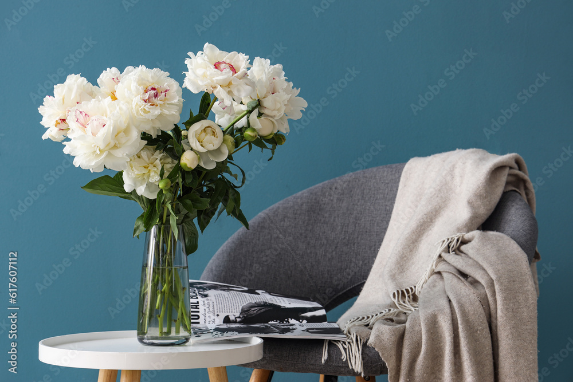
1. Compute the norm of the vector from the white peony bouquet at <169, 146> to the open magazine at <254, 314>. Measure in m.
0.51
2. Let me know the depth of the open magazine. Measure in m.
1.70
3. Taking depth into account, what's the distance between the table top at <143, 354> and the clear glass vase at <164, 290>, in m?
0.12
4. What is the direct line distance between the point at <393, 268> and the point at <243, 109>, in m?
0.65
5. Quick sanity check: the white peony bouquet more than 3 meters out from the camera?
No.
6. How far off is the table top from whoever took this picture, in m?
1.28
7. Guess how far the clear glass vase at <164, 290> is from the lens. Measure in m.
1.35
